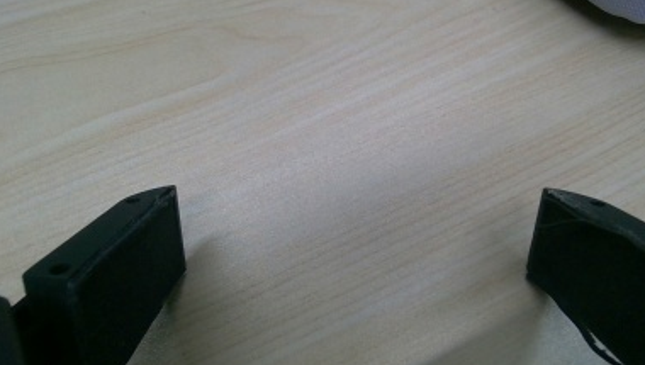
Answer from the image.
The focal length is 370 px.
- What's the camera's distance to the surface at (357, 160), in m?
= 0.120
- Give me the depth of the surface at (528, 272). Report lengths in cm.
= 10.4
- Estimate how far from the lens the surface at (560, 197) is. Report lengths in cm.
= 8.2
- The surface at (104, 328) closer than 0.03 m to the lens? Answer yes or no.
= no
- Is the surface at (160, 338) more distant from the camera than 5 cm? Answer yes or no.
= yes
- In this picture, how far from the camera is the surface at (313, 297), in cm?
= 10.2
